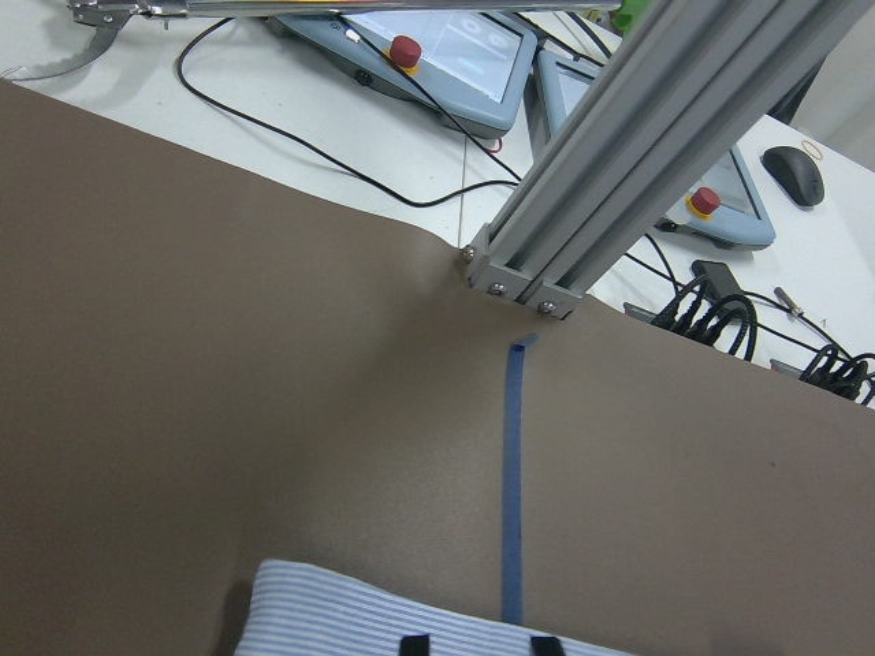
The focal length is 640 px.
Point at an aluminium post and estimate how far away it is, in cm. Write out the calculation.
Position in the image: (656, 152)
Opposite edges: (602, 74), (704, 174)
Size in pixels = √((704 − 602)² + (174 − 74)²) = 143 px
Physical size ≈ 6.5 cm
Depth = focal length × physical size / size in pixels = 640 × 6.5 / 143 = 29.1 cm
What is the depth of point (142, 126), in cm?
47.4
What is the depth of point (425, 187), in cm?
56.9
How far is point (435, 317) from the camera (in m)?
0.335
